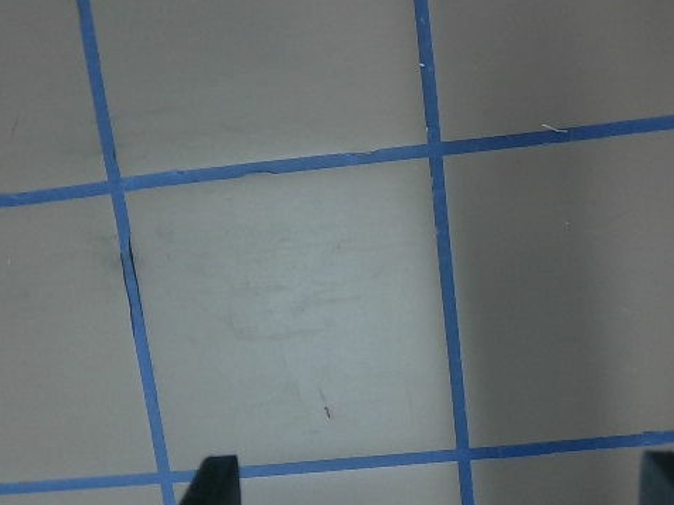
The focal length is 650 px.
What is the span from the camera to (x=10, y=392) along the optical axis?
0.548m

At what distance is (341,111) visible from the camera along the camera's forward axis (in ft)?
1.553

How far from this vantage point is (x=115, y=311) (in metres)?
0.524

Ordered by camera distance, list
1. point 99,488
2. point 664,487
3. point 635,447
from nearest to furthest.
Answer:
point 664,487 → point 635,447 → point 99,488

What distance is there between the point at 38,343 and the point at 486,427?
357 millimetres

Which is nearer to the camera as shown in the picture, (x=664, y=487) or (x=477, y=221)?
(x=664, y=487)

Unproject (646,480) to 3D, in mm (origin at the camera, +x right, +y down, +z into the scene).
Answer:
(67, 50, 140)

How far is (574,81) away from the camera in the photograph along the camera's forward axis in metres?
0.449

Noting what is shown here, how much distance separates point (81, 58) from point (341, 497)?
15.36 inches

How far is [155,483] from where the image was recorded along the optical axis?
1.800 feet

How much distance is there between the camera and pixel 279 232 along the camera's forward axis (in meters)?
0.496

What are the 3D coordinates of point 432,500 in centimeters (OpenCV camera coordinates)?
(7.6, 19.7, 52.3)

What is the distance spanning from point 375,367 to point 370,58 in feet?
0.760

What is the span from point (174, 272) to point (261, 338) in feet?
0.273

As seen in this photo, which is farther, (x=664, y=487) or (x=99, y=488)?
(x=99, y=488)

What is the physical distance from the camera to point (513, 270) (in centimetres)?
48.0

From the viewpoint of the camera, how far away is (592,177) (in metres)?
0.460

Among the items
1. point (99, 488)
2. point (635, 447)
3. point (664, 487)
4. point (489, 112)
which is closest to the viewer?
point (664, 487)

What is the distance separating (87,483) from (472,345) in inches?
13.10

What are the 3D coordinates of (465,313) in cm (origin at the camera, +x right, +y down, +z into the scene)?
(9.7, 4.6, 49.1)

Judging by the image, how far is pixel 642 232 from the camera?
463mm

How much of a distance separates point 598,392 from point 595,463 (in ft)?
0.191
